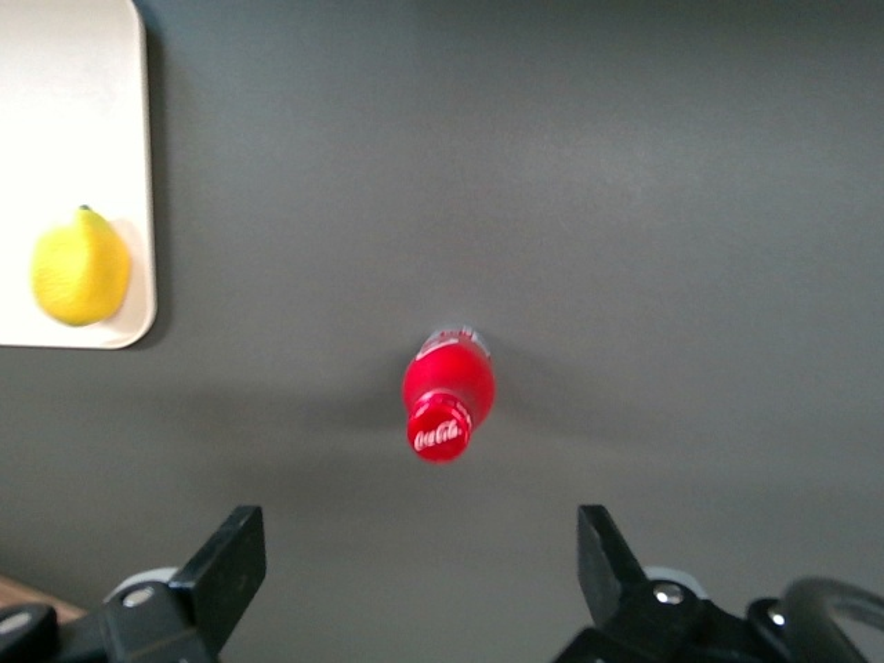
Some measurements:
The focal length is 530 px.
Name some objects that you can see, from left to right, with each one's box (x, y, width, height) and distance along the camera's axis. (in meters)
- white tray: [0, 0, 156, 349], 0.387 m
- yellow lemon: [30, 206, 101, 120], 0.361 m

